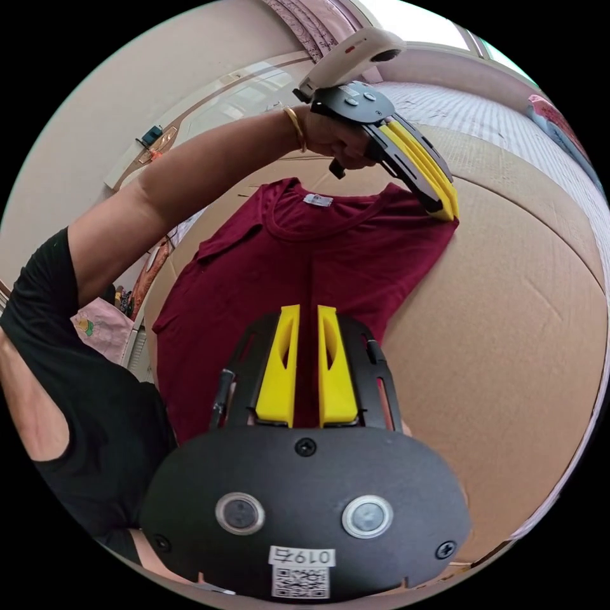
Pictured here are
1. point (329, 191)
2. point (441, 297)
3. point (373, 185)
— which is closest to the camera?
point (441, 297)

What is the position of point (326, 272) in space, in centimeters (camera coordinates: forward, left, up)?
(31.0, -3.5, 6.5)

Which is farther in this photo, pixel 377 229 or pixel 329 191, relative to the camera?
pixel 329 191

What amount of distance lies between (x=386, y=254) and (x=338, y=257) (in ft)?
0.281

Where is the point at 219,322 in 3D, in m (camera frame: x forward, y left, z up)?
(0.398, 0.210, -0.032)

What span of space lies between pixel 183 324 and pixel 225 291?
8.22 inches

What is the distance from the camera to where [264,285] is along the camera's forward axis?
1.214 feet

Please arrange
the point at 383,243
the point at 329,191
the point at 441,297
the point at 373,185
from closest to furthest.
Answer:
the point at 441,297 < the point at 383,243 < the point at 373,185 < the point at 329,191

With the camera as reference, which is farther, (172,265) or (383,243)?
(172,265)

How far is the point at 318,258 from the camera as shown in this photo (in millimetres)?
332

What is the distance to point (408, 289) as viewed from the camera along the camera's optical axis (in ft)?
0.754

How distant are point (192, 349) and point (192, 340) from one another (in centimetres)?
2.6

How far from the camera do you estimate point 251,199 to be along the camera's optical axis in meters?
0.552

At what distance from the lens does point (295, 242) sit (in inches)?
14.79

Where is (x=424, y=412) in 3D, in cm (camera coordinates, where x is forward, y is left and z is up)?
(18.2, -15.6, -13.7)

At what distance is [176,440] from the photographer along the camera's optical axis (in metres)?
0.376

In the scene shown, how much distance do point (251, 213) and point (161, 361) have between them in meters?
0.602

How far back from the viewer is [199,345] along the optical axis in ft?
1.345

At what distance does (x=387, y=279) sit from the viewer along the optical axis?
9.87 inches

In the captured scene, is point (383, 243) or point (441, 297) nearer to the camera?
point (441, 297)

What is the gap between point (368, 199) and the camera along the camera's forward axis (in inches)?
13.09

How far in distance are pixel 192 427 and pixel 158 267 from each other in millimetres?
1271

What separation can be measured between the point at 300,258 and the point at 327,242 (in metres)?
0.064
